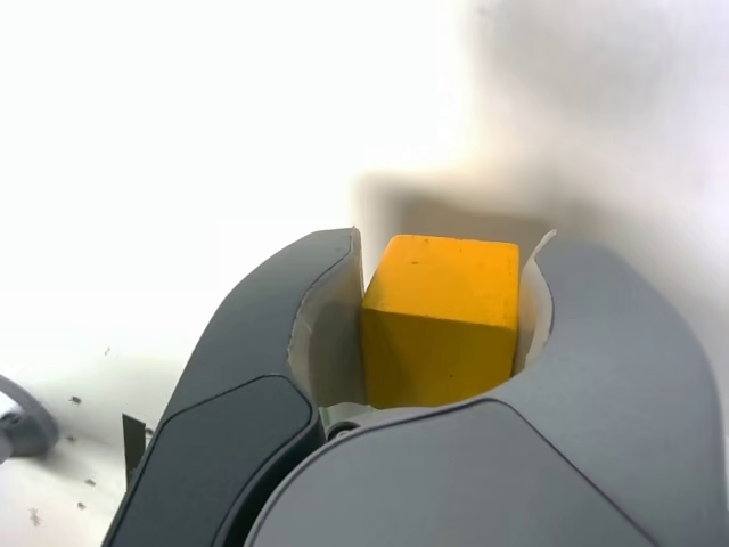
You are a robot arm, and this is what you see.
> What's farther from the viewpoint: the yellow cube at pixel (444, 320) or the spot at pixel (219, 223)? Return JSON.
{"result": "spot at pixel (219, 223)"}
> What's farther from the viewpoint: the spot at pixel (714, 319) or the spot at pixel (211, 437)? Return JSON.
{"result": "spot at pixel (714, 319)"}
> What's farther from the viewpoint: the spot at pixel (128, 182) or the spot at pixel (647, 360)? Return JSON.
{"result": "spot at pixel (128, 182)"}
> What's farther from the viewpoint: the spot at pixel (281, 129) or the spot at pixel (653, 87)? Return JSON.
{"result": "spot at pixel (281, 129)"}
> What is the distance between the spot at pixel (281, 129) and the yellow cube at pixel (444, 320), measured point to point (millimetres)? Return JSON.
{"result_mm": 115}
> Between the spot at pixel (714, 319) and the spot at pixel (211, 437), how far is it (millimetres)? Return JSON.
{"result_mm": 198}
